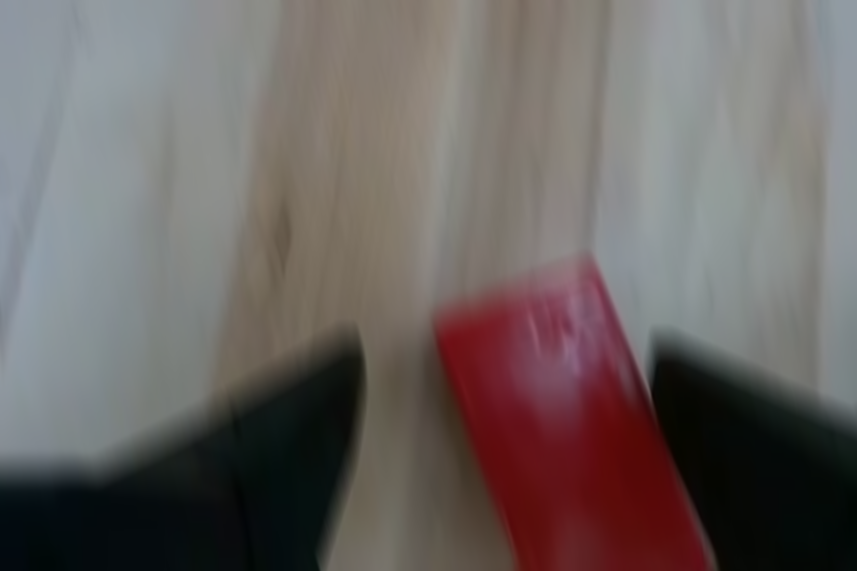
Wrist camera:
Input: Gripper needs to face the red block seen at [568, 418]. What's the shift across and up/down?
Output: 0.4 inches to the right and 0.2 inches down.
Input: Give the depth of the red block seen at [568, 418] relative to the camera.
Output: 4.0 inches.
